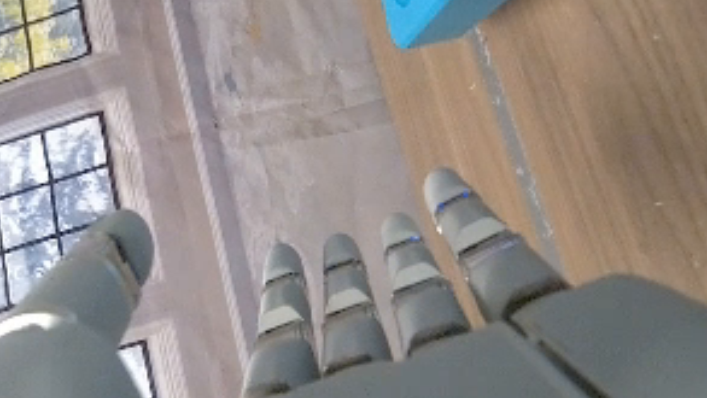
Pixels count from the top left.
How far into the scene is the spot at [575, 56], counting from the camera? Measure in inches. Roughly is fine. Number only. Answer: 9
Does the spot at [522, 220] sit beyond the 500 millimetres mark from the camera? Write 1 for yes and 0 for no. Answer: 0
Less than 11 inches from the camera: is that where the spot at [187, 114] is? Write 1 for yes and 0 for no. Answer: 0
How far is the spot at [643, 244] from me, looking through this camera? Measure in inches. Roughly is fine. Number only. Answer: 9
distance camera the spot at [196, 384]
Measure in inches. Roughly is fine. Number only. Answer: 20
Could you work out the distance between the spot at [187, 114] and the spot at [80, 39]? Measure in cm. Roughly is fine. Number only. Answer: 15
